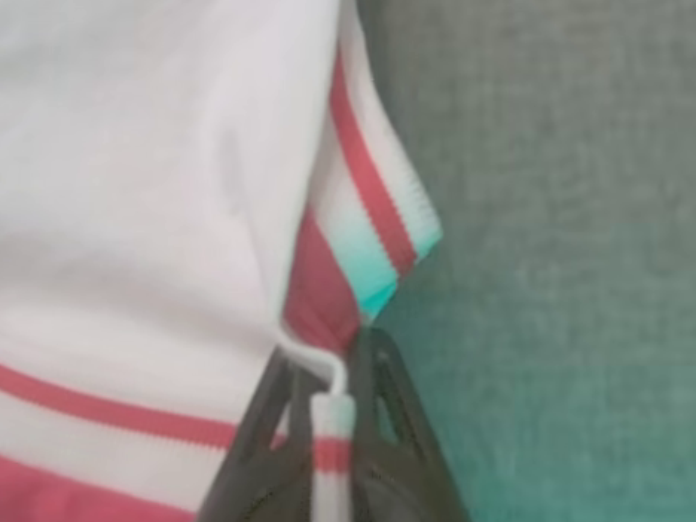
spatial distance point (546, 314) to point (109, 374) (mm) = 70
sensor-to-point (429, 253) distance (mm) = 118
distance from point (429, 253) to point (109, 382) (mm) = 56
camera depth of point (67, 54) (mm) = 140
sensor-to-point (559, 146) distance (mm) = 121
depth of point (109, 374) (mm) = 117
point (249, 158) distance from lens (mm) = 119
